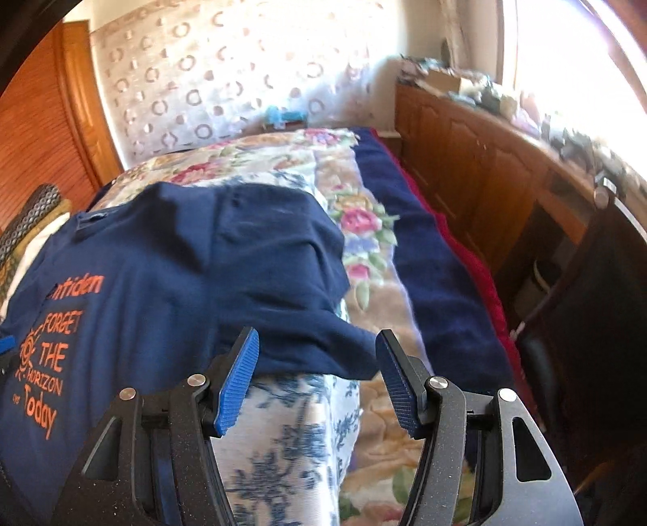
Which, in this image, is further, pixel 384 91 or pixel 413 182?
pixel 384 91

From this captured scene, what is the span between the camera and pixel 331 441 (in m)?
0.11

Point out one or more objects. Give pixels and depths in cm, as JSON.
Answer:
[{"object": "floral bedspread", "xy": [283, 425], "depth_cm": 11.2}]

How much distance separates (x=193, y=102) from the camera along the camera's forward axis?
144.3 cm

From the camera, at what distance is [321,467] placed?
9.8 cm

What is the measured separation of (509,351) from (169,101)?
7.769 ft

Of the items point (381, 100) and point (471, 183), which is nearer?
point (471, 183)

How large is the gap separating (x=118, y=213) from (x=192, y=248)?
0.18m

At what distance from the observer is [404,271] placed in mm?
520

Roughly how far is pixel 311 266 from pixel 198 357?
10.3 cm

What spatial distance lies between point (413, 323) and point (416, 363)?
0.37 meters

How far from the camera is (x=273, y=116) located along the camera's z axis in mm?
1597

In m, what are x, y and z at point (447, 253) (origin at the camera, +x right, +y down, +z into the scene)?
(0.310, -0.034, 0.539)

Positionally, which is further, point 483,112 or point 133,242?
point 483,112

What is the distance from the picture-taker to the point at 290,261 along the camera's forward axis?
183mm

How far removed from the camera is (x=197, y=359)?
125mm

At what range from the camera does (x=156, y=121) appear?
1.47 metres

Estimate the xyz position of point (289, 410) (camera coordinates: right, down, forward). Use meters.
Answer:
(-0.015, 0.076, 0.118)
